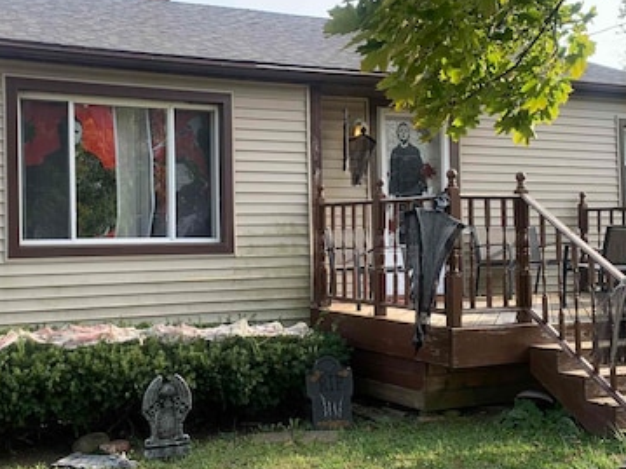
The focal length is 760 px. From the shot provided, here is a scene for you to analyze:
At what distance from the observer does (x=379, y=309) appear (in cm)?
680

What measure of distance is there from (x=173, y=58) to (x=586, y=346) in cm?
449

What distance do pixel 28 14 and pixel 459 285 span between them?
213 inches

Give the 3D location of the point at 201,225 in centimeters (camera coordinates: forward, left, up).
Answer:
(782, 116, 9)

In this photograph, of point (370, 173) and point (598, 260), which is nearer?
point (598, 260)

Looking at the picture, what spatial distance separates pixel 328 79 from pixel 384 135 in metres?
1.25

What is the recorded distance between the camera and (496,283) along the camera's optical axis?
955cm

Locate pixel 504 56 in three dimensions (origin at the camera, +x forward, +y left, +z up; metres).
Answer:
(4.74, -1.15, 1.07)

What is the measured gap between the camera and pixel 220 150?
307 inches

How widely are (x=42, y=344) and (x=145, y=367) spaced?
2.61ft

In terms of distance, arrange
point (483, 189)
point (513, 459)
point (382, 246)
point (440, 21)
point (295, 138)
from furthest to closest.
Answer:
1. point (483, 189)
2. point (295, 138)
3. point (382, 246)
4. point (513, 459)
5. point (440, 21)

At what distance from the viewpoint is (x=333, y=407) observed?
20.9ft

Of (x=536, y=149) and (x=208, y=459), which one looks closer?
(x=208, y=459)

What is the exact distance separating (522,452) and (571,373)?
863 mm

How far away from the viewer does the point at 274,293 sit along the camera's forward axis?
805 centimetres

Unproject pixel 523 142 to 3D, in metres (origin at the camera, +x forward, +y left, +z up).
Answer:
(5.01, -1.33, 0.59)

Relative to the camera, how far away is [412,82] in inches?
156

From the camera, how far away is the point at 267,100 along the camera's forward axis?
806 centimetres

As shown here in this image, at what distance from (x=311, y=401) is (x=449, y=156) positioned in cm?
417

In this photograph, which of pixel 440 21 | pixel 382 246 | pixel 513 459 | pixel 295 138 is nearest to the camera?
pixel 440 21

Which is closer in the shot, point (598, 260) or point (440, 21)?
point (440, 21)

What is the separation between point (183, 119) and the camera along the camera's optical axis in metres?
7.74

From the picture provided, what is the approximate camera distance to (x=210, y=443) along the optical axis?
576cm
